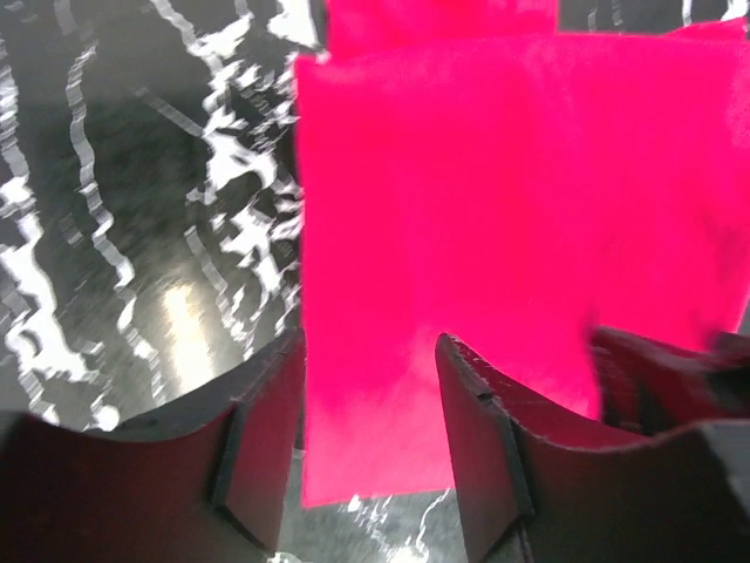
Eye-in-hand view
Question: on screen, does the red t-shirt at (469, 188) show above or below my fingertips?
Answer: above

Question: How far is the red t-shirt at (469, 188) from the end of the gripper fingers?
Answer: 0.089m

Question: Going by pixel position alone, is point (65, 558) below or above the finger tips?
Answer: below

